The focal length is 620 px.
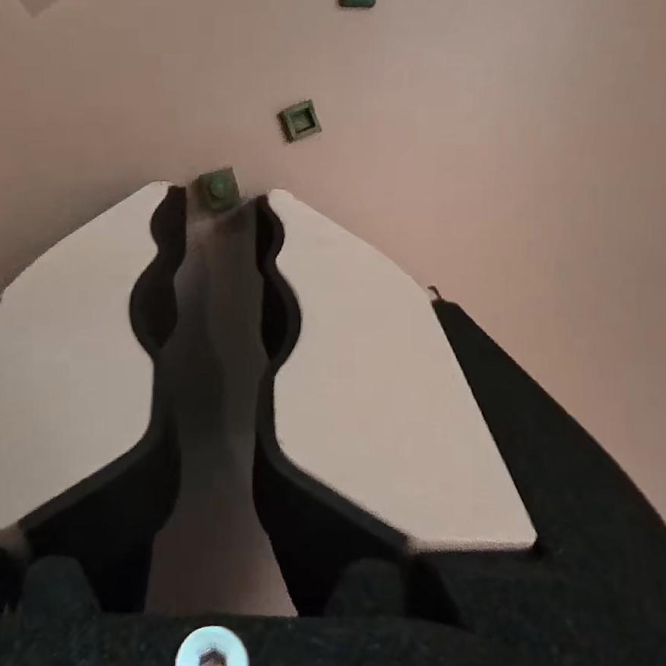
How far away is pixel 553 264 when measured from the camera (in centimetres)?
16.2

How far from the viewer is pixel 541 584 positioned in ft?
0.224

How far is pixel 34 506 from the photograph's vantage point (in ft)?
0.208

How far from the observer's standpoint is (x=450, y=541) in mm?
70

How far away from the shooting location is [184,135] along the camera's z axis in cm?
13.6

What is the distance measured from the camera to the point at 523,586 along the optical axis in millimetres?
68

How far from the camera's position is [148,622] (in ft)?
0.179

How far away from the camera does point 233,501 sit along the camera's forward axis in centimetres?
15.5
